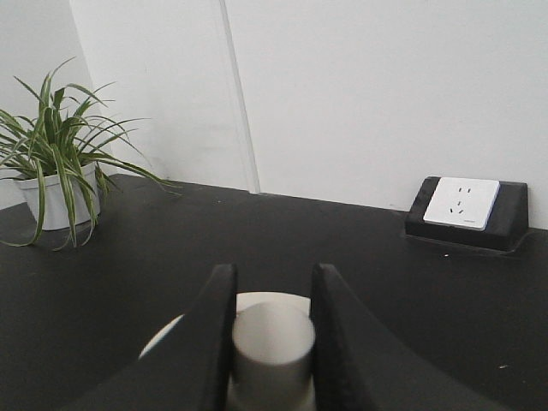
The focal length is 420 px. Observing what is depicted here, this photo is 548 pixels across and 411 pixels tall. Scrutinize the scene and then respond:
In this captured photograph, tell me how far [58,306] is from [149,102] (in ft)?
2.482

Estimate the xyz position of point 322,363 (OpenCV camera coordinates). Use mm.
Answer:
(11, 37, 93)

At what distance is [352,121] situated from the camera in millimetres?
778

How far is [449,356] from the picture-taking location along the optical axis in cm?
40.0

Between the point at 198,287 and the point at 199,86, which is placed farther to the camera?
the point at 199,86

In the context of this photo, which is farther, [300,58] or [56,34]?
[56,34]

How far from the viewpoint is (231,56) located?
3.063ft

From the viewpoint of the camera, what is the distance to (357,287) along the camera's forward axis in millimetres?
541

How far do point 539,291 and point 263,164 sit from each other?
634mm

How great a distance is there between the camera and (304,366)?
9.8cm

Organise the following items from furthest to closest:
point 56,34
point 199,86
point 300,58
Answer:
point 56,34 → point 199,86 → point 300,58

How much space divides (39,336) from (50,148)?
0.491 m

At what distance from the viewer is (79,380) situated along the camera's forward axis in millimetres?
458

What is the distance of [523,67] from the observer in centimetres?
55.9

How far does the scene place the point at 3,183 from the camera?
1.288 m

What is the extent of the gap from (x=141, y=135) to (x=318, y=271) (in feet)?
4.307

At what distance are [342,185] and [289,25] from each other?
32.5 centimetres

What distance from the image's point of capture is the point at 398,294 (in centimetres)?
51.1

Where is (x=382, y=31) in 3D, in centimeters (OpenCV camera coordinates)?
(17.5, -26.1, 67.7)

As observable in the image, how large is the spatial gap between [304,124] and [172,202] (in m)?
0.407

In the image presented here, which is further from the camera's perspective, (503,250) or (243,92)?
(243,92)

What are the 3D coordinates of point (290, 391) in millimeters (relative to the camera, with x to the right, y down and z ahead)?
(4, 45, 97)

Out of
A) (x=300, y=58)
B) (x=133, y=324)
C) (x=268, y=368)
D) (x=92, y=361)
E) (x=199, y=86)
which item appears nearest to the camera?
(x=268, y=368)
